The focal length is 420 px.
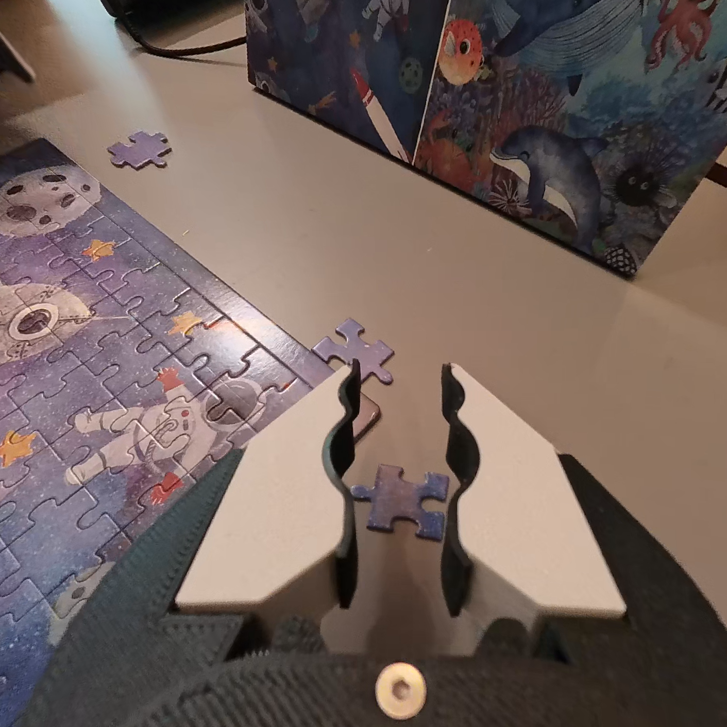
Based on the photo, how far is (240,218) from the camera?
263mm

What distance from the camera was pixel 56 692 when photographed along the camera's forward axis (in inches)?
2.08

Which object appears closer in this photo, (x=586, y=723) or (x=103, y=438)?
(x=586, y=723)

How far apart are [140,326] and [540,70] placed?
0.767 feet

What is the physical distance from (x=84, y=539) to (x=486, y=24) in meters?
0.295

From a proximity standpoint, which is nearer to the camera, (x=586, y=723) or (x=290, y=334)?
(x=586, y=723)

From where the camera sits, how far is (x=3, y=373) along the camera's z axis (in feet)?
0.695

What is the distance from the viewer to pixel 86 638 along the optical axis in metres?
0.059

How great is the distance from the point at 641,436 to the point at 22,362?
0.289 meters

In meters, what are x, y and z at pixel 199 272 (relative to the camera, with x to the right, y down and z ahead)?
(-0.086, -0.046, 0.241)

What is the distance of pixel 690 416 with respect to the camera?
17.5cm

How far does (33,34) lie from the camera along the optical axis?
15.36 inches

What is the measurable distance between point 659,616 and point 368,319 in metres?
0.178

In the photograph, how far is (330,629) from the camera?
0.142m

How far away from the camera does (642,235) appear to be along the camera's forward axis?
20.7 cm

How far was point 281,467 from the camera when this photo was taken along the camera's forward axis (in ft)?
0.291

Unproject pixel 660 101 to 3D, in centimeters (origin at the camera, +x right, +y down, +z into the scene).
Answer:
(13.3, -11.4, 18.4)

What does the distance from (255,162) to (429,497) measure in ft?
0.791

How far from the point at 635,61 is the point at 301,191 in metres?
0.182

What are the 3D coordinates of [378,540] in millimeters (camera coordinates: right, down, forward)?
(7, 71, 158)
